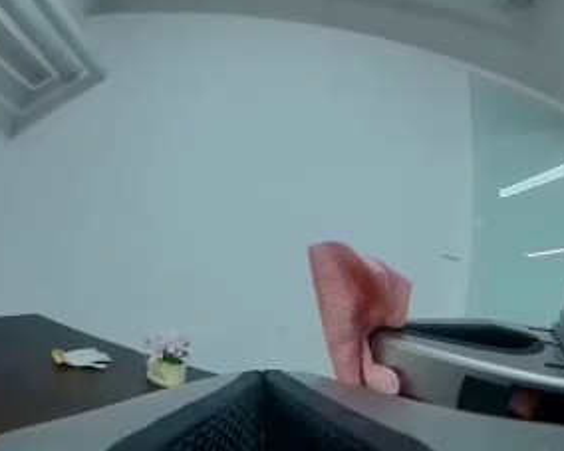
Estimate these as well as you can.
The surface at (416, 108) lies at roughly 1.48 meters from the camera.
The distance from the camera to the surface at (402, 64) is 1.54 meters.
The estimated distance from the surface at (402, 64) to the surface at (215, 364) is 1.82 meters.
